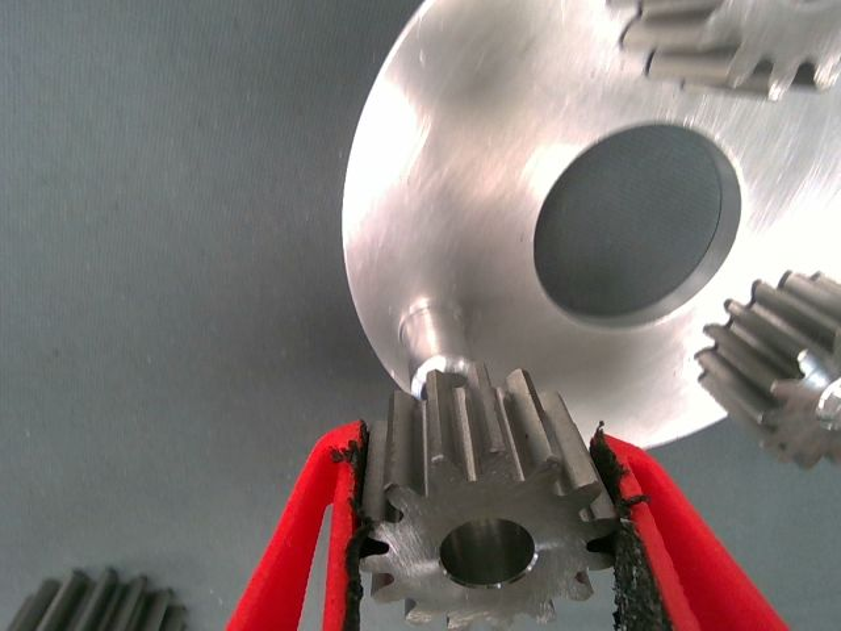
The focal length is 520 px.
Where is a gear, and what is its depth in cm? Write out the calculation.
Pixel: (486, 500)
Opposite edges: (364, 495), (610, 500)
Apparent size = √((610 - 364)² + (500 - 495)²) = 246 px
Actual size ≈ 3.8 cm
Distance from the camera = focal length × actual size / apparent size = 520 × 3.8 / 246 = 8.0 cm
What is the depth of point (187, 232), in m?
0.121
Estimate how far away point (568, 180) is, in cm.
12.4
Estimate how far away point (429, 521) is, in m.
0.076
